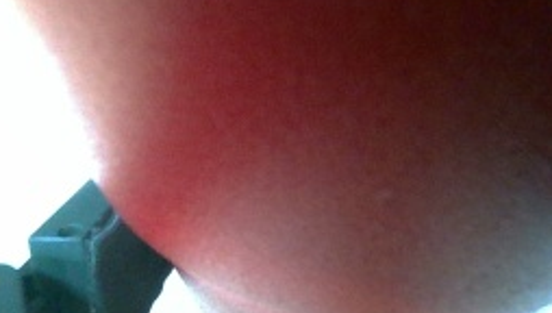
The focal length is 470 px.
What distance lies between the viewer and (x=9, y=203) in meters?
0.209

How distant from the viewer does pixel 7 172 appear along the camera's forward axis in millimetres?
220

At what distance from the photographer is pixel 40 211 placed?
20.5 cm

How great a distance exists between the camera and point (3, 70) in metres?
0.262
